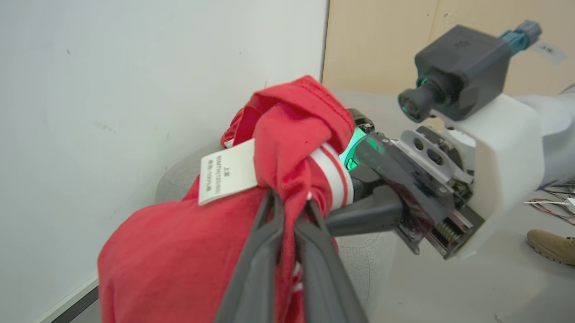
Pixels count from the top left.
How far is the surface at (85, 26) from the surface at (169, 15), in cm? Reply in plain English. I get 20.8 centimeters.
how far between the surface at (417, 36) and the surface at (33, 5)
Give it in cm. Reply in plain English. ~144.8 centimeters
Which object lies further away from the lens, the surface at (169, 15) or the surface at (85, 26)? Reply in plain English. My answer is the surface at (169, 15).
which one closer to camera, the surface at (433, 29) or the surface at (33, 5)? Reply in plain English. The surface at (33, 5) sits closer.
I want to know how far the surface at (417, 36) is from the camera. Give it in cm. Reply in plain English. 125.9 centimeters.
